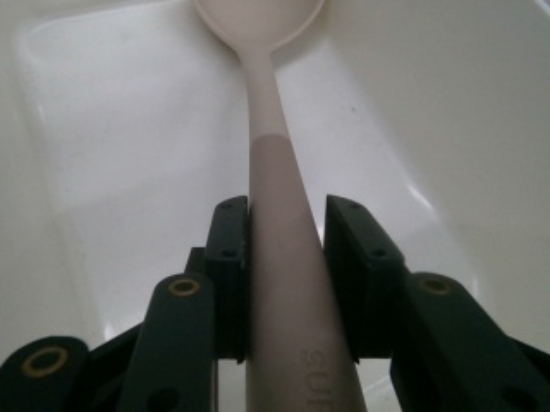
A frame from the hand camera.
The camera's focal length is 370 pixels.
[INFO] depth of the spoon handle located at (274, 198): 0.094 m
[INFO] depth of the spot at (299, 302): 0.071 m
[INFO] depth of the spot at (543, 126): 0.151 m
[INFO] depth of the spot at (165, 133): 0.195 m
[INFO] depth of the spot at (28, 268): 0.117 m
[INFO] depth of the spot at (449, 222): 0.201 m
